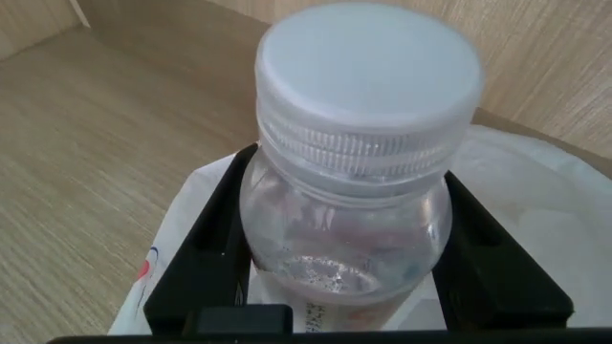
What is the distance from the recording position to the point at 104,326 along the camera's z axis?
212mm

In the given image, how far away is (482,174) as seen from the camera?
0.262 m

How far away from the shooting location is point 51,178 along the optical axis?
27.5cm

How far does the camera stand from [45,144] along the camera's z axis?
11.64 inches

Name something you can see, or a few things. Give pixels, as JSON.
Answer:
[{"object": "bag", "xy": [540, 182]}, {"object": "bottle", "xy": [359, 172]}]

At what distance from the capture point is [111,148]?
0.290 meters

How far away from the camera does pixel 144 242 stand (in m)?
0.239

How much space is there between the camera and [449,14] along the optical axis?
297mm
